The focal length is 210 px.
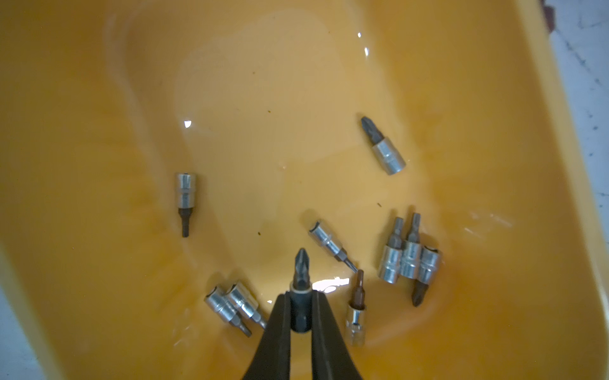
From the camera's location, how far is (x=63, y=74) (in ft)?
0.304

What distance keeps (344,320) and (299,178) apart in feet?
0.275

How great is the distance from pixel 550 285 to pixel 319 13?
14.6 centimetres

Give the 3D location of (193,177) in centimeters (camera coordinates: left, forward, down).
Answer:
(5.8, 11.6, -0.4)

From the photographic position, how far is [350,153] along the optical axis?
120mm

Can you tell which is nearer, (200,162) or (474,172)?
(474,172)

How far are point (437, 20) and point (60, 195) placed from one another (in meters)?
0.150

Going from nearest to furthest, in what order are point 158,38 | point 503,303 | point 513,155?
point 513,155 → point 503,303 → point 158,38

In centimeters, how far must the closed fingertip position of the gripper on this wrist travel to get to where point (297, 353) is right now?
5.5

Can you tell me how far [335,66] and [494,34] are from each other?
0.068m

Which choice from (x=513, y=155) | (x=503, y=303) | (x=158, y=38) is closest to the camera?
(x=513, y=155)

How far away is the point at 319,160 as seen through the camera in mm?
121

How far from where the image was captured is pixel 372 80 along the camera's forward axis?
0.116 meters

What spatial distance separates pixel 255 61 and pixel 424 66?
0.271ft

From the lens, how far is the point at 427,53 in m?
0.088

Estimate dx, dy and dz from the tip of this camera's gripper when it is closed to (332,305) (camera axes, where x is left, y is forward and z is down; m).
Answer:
(-0.019, 0.032, 0.017)

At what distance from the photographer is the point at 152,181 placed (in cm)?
11.7

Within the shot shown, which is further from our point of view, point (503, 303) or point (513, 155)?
point (503, 303)

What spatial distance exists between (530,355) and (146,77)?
210mm

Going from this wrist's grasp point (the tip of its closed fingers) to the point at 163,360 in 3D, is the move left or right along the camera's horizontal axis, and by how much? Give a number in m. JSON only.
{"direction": "left", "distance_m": 0.059}

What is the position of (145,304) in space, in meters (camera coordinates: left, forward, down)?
(0.068, 0.093, 0.049)

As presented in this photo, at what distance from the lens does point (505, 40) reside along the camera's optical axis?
6.1 centimetres

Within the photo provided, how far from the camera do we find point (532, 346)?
8.1cm

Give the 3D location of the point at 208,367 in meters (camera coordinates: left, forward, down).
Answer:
(0.047, 0.110, 0.088)

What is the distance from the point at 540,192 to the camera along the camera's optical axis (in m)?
0.066

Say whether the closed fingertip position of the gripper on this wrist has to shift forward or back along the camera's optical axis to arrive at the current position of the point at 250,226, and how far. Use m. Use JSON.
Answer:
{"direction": "forward", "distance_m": 0.028}

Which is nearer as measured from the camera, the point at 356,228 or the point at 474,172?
the point at 474,172
